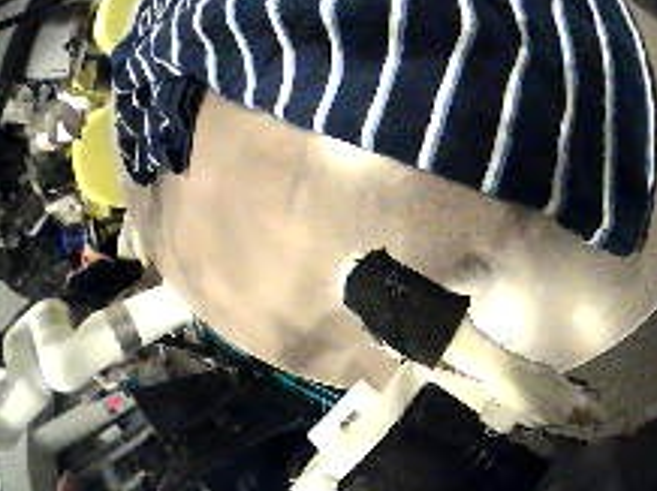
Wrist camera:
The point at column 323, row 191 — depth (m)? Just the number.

0.14

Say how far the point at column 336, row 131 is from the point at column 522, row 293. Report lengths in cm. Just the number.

13

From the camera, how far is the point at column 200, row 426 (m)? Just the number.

0.23

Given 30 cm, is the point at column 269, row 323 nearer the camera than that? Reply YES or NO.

YES.

